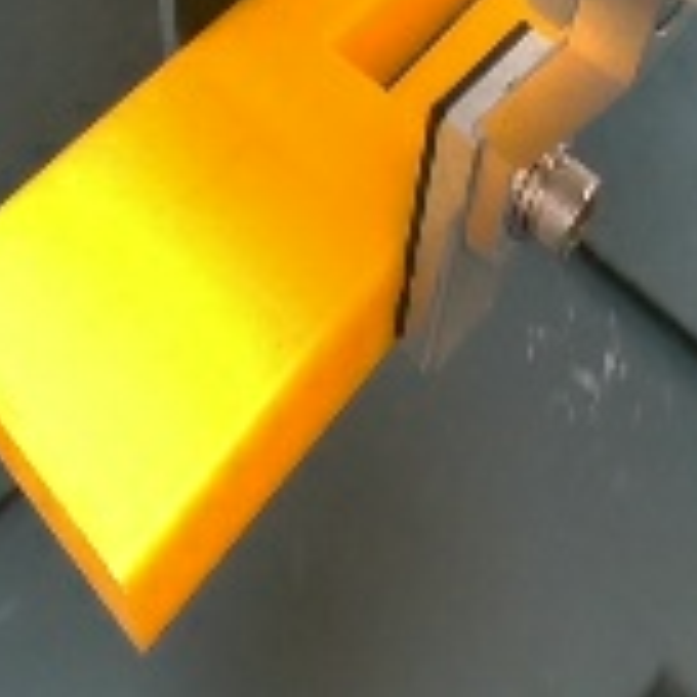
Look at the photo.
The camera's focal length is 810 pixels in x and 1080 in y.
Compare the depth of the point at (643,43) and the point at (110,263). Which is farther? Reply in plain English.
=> Given the point at (643,43) and the point at (110,263), the farther one from the lens is the point at (110,263).
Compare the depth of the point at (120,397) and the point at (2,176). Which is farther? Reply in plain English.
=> Given the point at (120,397) and the point at (2,176), the farther one from the lens is the point at (2,176).
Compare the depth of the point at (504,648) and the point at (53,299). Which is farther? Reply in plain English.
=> Given the point at (504,648) and the point at (53,299), the farther one from the lens is the point at (504,648).
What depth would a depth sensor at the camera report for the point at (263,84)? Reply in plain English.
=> The estimated depth of the point at (263,84) from the camera is 14.9 cm.
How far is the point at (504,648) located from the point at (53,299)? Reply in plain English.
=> The vector from the point at (504,648) to the point at (53,299) has a length of 23.3 cm.
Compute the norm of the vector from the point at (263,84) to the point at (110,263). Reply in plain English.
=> The direct distance between the point at (263,84) and the point at (110,263) works out to 4.1 cm.
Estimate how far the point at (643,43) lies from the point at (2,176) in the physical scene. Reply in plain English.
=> Measured in 3D, the distance from the point at (2,176) to the point at (643,43) is 26.2 cm.
